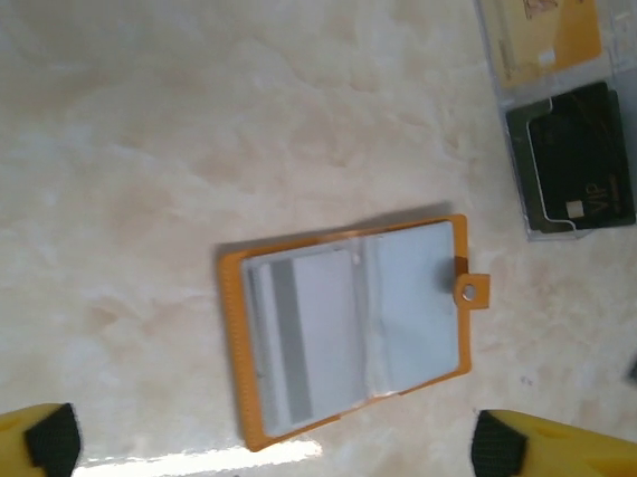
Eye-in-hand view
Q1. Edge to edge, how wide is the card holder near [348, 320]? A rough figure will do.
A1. 97 millimetres

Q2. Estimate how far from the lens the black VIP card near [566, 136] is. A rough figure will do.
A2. 275 millimetres

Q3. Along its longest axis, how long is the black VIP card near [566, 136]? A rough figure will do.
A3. 87 millimetres

